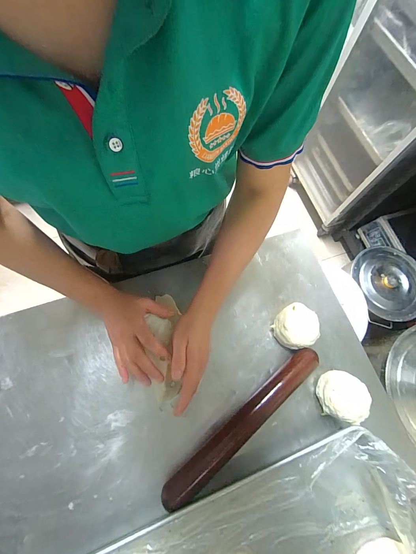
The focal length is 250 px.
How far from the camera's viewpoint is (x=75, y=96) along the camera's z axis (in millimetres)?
166

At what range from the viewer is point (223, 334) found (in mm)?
473

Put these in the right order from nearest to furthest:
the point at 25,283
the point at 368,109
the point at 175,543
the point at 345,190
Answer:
1. the point at 175,543
2. the point at 368,109
3. the point at 345,190
4. the point at 25,283

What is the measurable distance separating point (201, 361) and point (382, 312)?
0.967 metres

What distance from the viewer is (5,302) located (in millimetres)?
1347

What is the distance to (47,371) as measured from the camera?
430 millimetres

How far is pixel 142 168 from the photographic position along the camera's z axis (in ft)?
0.664

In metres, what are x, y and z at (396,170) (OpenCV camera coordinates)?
(0.847, -0.479, 1.123)

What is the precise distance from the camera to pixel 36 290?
144.6cm

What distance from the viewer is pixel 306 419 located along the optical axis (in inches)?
16.97

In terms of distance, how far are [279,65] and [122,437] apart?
0.510 metres

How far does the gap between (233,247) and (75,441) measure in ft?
1.303

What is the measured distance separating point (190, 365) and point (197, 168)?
275mm

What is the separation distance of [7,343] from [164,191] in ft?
1.404

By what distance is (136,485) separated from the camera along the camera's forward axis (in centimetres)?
38.4

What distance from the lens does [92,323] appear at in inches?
17.97

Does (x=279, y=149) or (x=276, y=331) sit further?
(x=276, y=331)

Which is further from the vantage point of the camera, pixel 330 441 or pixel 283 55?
pixel 330 441

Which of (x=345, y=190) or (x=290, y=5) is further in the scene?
(x=345, y=190)

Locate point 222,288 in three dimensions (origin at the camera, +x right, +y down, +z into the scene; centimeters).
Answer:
(2.3, 1.8, 39.6)

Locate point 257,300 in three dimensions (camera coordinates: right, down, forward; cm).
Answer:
(9.8, 4.7, 49.1)

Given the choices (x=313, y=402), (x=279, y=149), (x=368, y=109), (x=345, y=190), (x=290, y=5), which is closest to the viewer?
(x=290, y=5)

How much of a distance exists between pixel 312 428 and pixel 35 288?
5.129 ft
